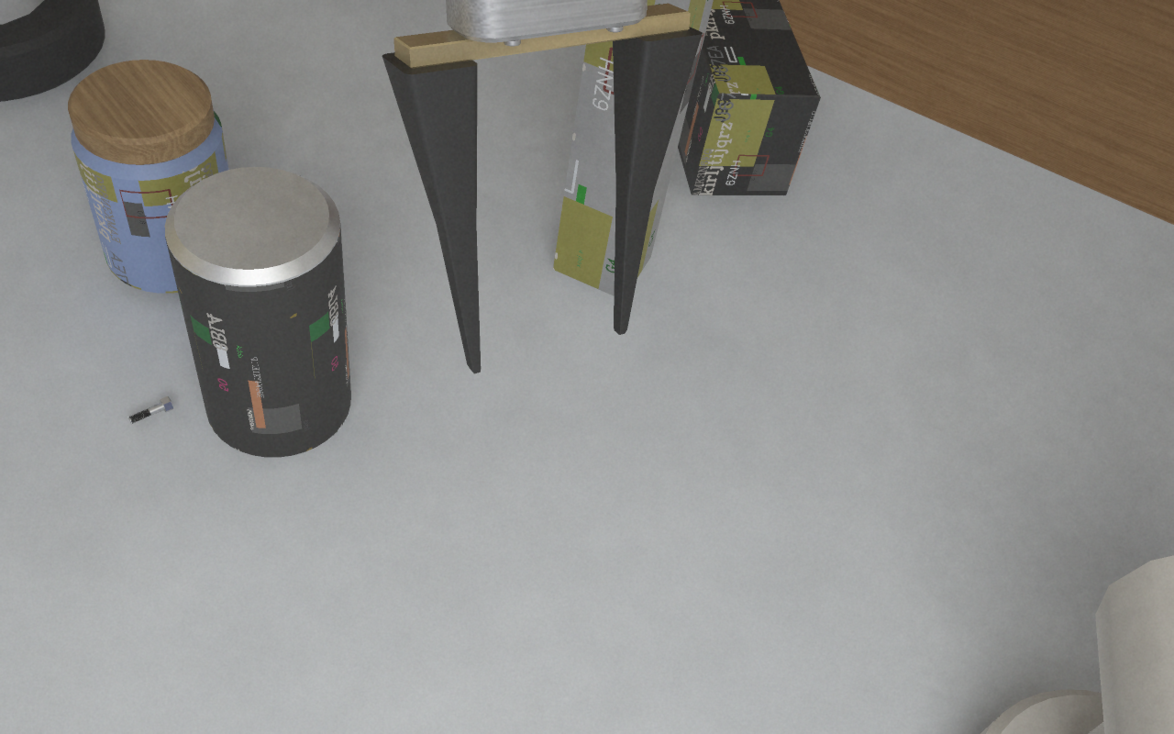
<question>Quick one: depth of the jar seen at (142, 159)?
(1) 232 millimeters
(2) 482 millimeters</question>
<answer>2</answer>
<question>please estimate depth for the bolt seen at (153, 410)
(1) 501 millimeters
(2) 956 millimeters</question>
<answer>1</answer>
<question>Of the can seen at (264, 307) and the surface at (1136, 480), which is a longer way from the camera?
(1) the surface at (1136, 480)
(2) the can seen at (264, 307)</question>
<answer>1</answer>
<question>I want to know how far the can seen at (264, 307) is from the box seen at (747, 103).
(1) 307 millimeters
(2) 590 millimeters</question>
<answer>1</answer>
<question>Say whether the box seen at (747, 103) is located less than 1000 millimeters from the camera that shot this.
(1) No
(2) Yes</question>
<answer>2</answer>
